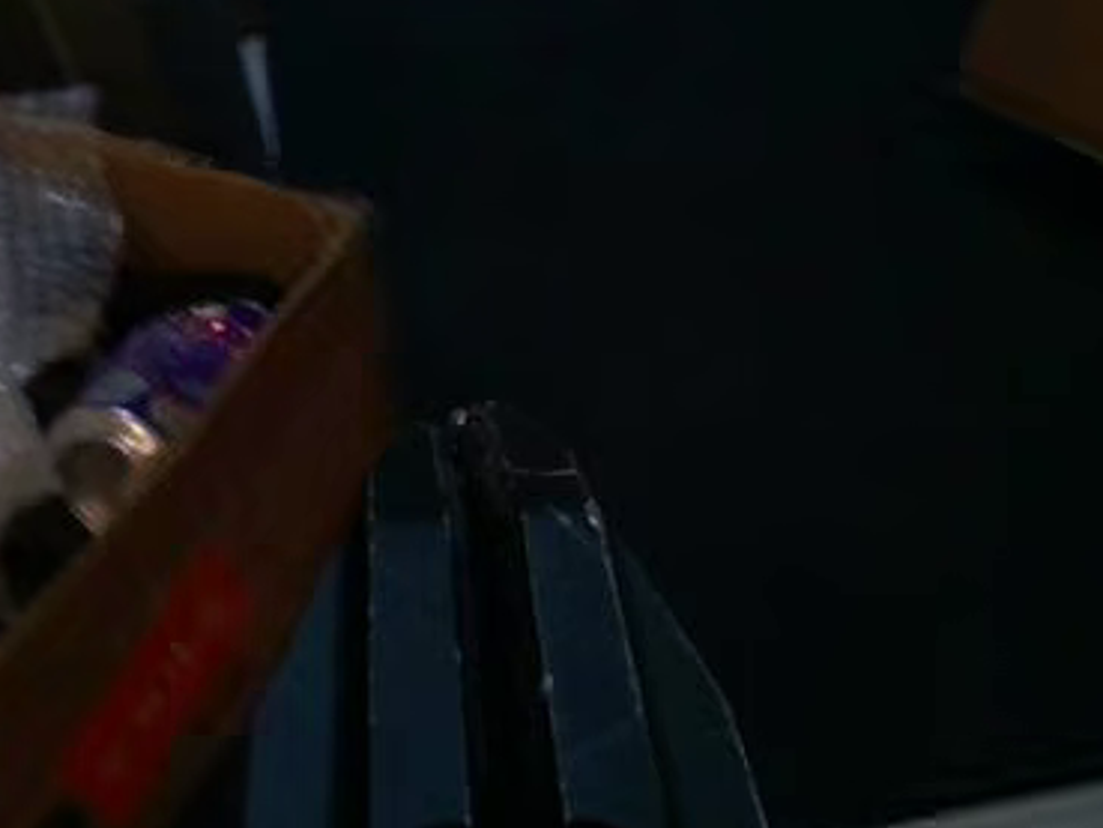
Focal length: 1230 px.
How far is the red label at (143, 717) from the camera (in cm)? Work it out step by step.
True size ≈ 9.0 cm
Opposite edges: (87, 803), (238, 574)
Size in the image = √((238 - 87)² + (803 - 574)²) = 274 px
Depth = focal length × true size / size in the image = 1230 × 9.0 / 274 = 40.4 cm
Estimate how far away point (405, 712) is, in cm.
7.1
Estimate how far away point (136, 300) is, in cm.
53.1
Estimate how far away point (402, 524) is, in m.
0.09
